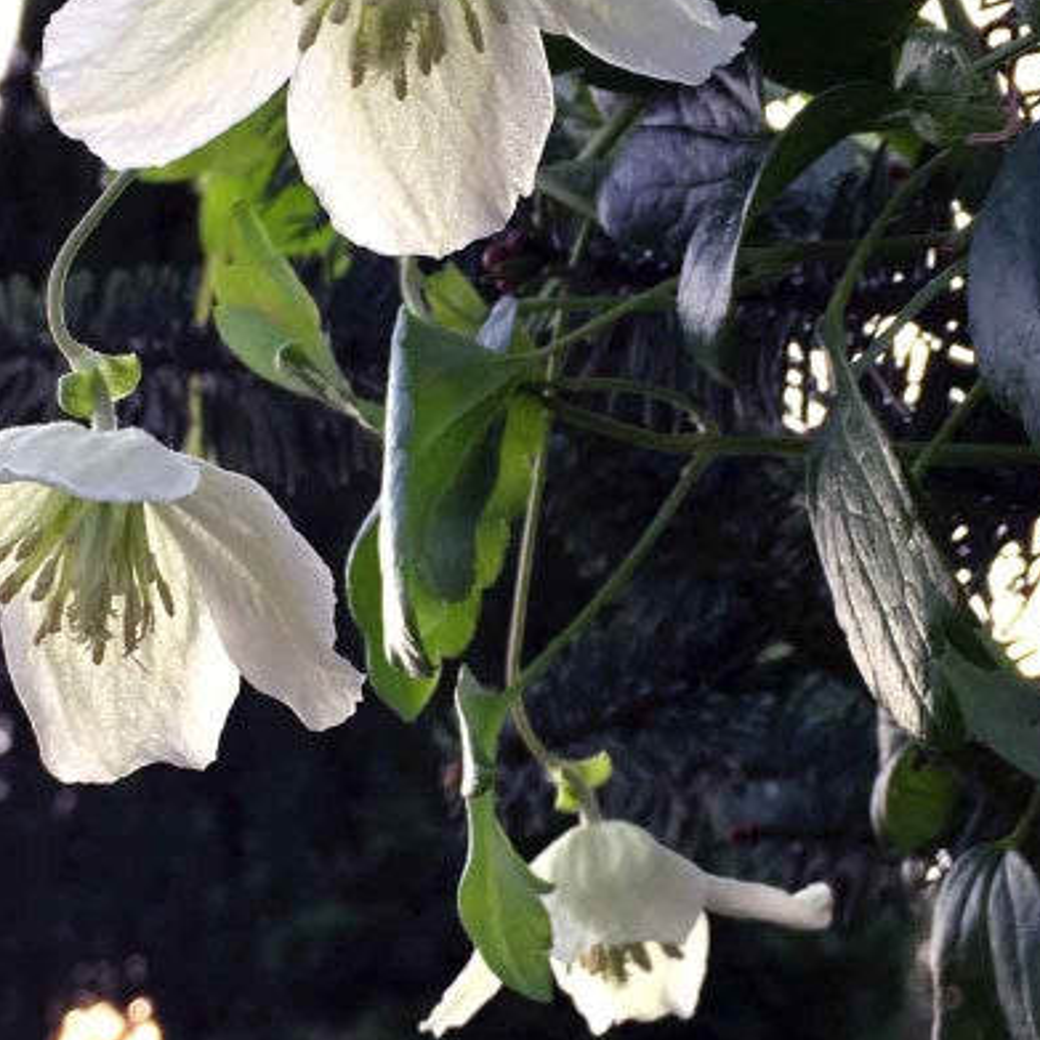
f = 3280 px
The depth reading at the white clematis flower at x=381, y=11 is 287 mm.
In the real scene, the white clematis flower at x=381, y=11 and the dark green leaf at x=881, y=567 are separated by 67 mm, point to point.
